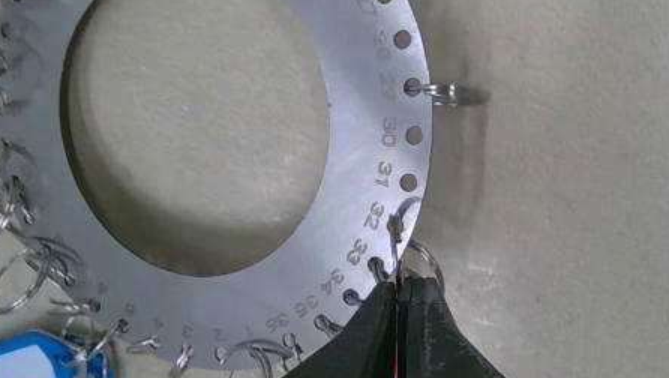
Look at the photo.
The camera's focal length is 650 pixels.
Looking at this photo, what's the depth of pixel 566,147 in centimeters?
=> 17.1
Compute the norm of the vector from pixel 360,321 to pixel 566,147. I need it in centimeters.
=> 8.8
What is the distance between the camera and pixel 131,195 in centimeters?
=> 21.2
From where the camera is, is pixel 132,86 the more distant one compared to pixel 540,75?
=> yes
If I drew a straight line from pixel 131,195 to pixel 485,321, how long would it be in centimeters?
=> 11.6
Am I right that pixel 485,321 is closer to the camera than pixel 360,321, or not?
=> no
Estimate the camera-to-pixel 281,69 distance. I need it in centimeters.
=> 18.8
